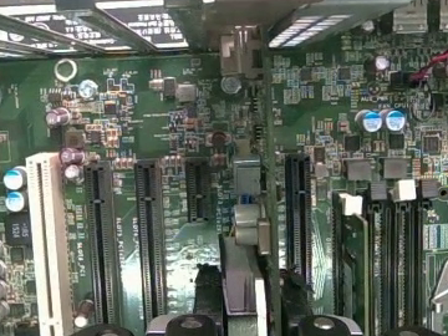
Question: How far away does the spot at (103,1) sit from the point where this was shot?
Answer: 9.2 cm

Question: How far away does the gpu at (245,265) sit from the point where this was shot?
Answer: 14.5 cm

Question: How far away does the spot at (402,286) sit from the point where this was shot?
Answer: 21.2 cm

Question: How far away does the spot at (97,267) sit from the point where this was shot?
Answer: 20.9 cm

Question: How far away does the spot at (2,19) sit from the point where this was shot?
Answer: 10.0 cm

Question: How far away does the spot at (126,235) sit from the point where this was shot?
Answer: 20.8 cm

